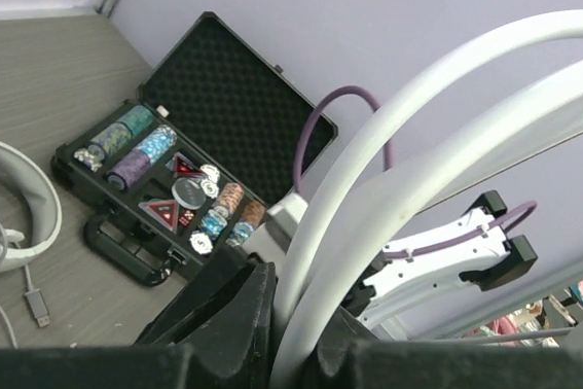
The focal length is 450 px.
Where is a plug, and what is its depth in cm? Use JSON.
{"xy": [39, 310], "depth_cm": 53.8}
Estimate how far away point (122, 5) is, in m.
0.97
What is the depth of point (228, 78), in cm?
82.5
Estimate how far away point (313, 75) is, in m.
0.86
